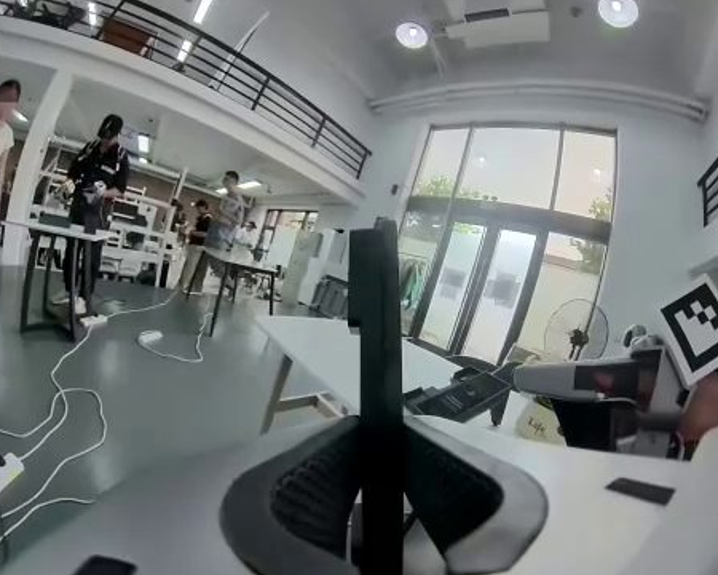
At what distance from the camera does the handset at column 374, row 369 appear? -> 0.098 m
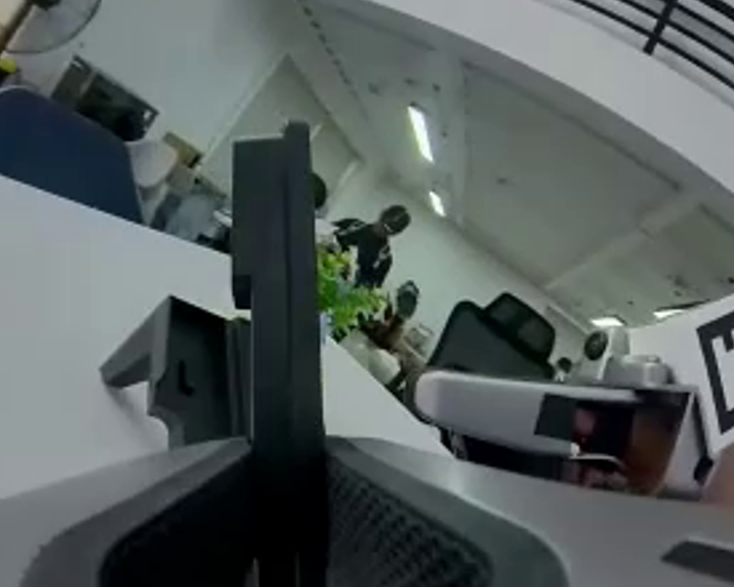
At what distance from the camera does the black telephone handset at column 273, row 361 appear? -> 0.101 m
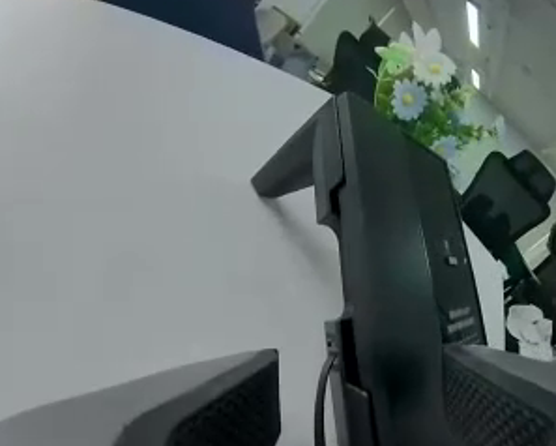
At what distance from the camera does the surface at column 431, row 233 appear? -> 0.138 m
